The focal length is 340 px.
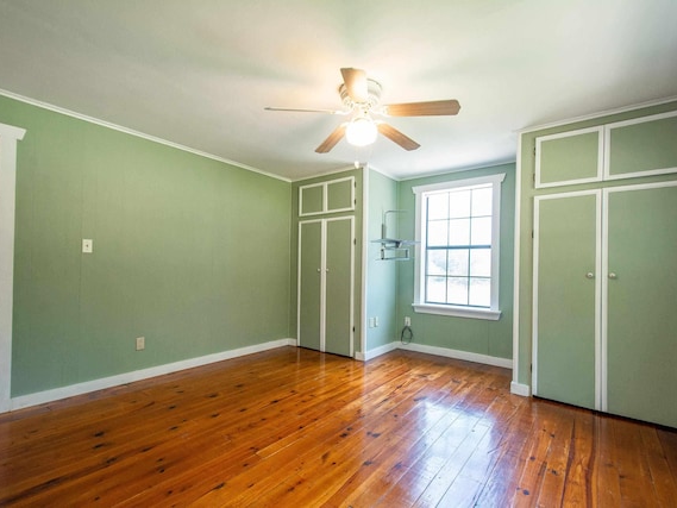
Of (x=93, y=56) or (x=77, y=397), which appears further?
(x=77, y=397)

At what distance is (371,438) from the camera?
7.45 ft

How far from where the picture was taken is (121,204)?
3.14 meters

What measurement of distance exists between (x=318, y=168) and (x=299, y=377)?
2.54 meters

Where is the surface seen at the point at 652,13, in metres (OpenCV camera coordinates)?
(1.50, -1.15, 1.62)

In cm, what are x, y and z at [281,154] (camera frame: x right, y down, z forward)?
(-64, -112, 377)

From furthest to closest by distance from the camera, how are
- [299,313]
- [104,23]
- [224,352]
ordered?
[299,313] > [224,352] > [104,23]

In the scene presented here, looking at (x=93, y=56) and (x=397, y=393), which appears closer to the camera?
(x=93, y=56)

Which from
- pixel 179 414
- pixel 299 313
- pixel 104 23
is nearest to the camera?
pixel 104 23

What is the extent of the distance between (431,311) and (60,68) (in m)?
4.30

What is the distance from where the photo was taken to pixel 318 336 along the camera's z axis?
453 centimetres

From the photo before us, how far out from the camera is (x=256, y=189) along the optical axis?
4408mm

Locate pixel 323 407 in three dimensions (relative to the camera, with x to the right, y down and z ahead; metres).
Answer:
(-0.13, 1.25, 2.75)

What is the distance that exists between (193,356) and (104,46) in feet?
9.62

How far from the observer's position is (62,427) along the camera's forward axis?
2.32 m

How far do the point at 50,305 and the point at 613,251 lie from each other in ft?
14.8

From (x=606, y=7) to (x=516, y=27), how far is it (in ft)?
1.21

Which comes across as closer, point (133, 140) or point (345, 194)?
point (133, 140)

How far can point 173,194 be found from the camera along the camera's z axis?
352 centimetres

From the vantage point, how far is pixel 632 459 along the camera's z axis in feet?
6.78

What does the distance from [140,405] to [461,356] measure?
3498 millimetres

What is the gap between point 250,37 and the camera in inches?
71.8

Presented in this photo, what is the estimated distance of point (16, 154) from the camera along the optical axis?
8.29 ft
